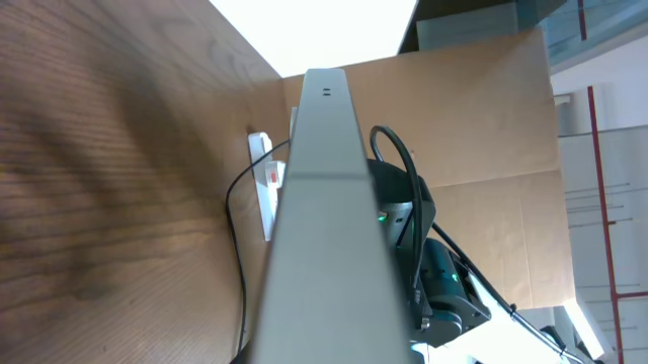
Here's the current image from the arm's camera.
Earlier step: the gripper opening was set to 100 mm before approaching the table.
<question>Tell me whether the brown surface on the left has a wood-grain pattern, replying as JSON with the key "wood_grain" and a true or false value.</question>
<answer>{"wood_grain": true}</answer>
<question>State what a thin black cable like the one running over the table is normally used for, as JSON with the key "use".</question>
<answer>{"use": "carrying electrical power or data"}</answer>
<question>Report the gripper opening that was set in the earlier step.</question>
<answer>100 mm</answer>
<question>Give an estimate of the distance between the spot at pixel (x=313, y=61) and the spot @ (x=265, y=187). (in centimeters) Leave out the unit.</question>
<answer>48.6</answer>
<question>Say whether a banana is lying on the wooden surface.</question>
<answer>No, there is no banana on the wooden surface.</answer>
